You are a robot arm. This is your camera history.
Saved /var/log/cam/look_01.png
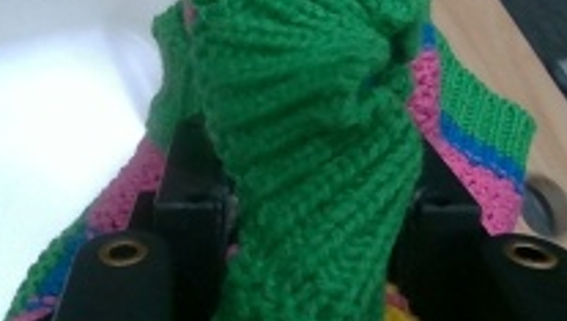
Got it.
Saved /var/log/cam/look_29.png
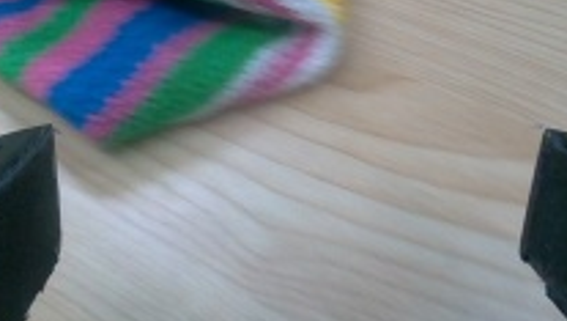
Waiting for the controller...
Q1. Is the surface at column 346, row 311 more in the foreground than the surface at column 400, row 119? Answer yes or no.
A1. yes

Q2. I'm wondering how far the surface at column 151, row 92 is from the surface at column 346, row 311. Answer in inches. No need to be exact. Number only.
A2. 3

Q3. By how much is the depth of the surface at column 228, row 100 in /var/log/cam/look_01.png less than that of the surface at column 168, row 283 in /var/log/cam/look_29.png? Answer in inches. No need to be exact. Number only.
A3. 3

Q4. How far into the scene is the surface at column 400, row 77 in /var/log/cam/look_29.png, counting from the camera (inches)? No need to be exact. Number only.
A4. 7

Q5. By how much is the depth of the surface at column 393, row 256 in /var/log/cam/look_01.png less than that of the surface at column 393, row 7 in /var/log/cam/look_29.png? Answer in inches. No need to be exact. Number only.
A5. 5

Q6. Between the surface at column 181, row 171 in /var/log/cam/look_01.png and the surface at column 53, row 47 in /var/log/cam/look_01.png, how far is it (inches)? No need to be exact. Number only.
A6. 11

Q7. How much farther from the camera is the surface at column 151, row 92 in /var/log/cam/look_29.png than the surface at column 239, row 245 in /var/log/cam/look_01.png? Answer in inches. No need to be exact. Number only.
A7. 3

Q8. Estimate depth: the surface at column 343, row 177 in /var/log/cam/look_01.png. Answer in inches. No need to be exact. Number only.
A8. 3

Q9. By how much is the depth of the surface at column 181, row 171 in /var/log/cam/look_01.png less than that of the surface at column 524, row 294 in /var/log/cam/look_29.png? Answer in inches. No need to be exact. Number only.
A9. 3

